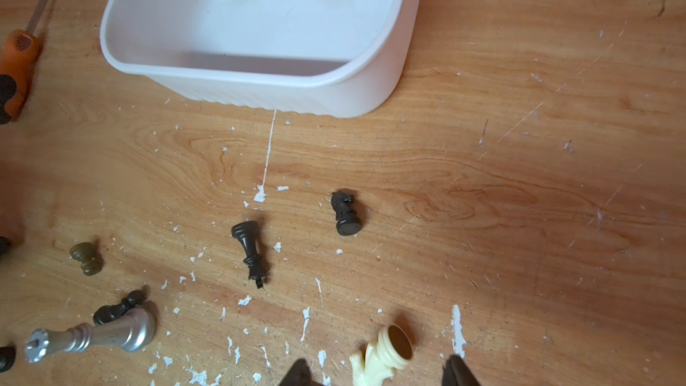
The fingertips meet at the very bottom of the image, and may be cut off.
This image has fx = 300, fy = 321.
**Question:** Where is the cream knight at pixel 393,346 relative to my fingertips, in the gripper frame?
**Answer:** 7 millimeters to the right, 55 millimeters down and 56 millimeters forward

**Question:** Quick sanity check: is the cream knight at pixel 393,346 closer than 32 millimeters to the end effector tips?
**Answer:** No

